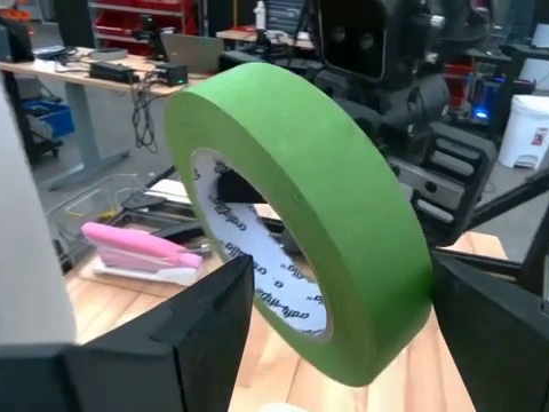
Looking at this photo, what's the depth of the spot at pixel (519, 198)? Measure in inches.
It's roughly 20.1 in from the lens.
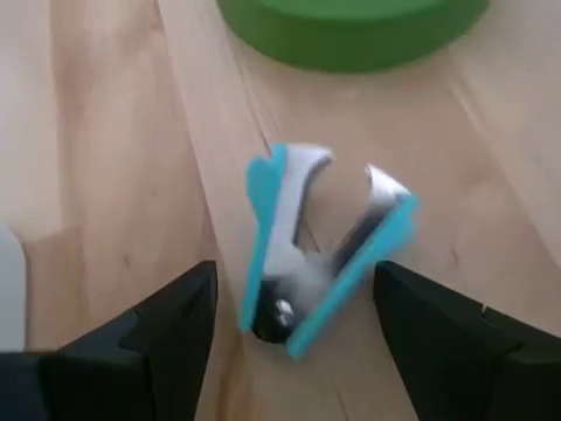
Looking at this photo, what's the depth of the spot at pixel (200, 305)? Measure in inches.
It's roughly 3.3 in from the lens.
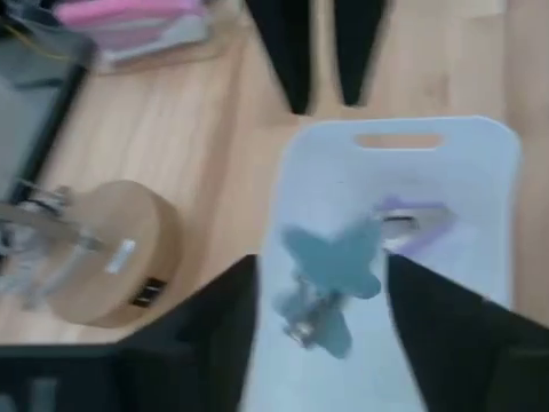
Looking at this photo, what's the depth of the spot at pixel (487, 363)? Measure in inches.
It's roughly 2.3 in from the lens.
